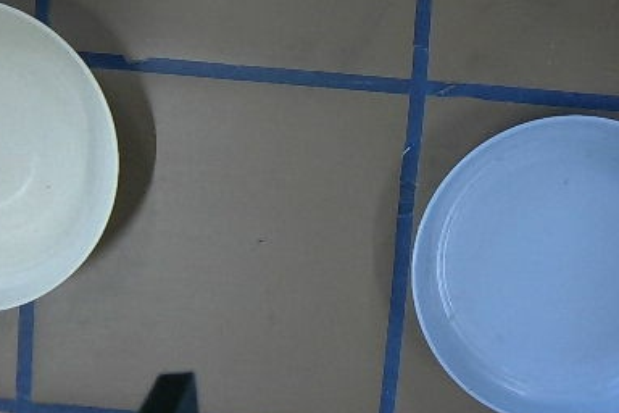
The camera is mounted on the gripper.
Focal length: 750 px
Operator: Quick one: lateral offset from the jaws to the blue plate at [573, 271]?
Robot: right: 4.8 inches
Operator: How far ahead along the tool axis is the blue plate from the TCP?
Robot: 12.8 inches
